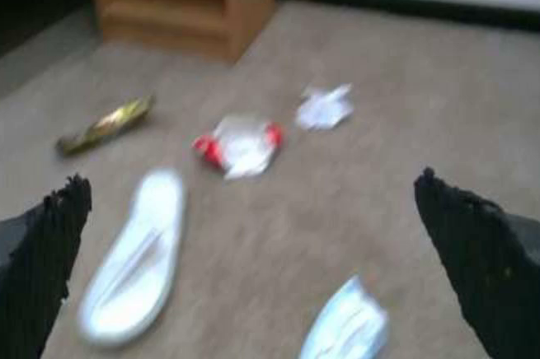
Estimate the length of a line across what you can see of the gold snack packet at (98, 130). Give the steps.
Actual size: about 18.7 cm
Endpoints: (60, 151), (152, 102)
Apparent size = sqrt((152 - 60)^2 + (151 - 102)^2) = 104 px
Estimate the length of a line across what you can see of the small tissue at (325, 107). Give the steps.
Actual size: about 11.2 cm
Endpoints: (296, 112), (351, 104)
Apparent size = sqrt((351 - 296)^2 + (112 - 104)^2) = 56 px
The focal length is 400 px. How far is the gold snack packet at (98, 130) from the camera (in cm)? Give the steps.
Depth = focal length * actual size / apparent size = 400 * 18.7 / 104 = 71.9 cm
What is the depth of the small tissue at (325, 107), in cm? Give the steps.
Depth = focal length * actual size / apparent size = 400 * 11.2 / 56 = 80.0 cm
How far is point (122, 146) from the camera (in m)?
0.761
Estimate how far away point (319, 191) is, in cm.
64.5
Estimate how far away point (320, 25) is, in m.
1.109
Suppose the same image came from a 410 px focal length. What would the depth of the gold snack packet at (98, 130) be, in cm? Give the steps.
Depth = focal length * actual size / apparent size = 410 * 18.7 / 104 = 73.7 cm
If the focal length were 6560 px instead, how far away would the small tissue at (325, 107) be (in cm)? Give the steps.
Depth = focal length * actual size / apparent size = 6560 * 11.2 / 56 = 1312.0 cm
